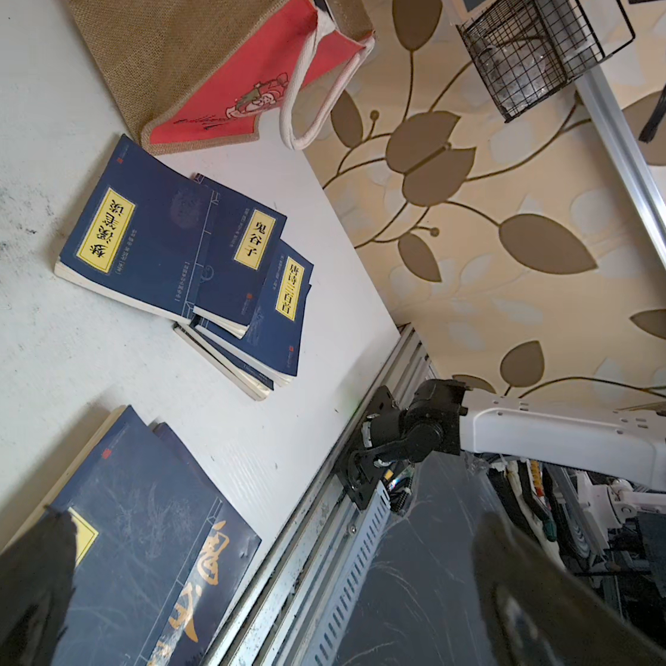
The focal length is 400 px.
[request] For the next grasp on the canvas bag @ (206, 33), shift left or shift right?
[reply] left
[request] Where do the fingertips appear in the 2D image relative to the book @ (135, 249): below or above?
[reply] below
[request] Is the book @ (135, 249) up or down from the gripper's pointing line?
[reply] down
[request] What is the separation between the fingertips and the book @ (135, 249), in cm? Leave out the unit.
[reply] 34.9
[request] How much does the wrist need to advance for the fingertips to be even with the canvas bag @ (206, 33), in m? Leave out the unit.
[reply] 0.397
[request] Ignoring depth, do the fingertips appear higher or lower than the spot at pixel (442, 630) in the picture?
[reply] higher
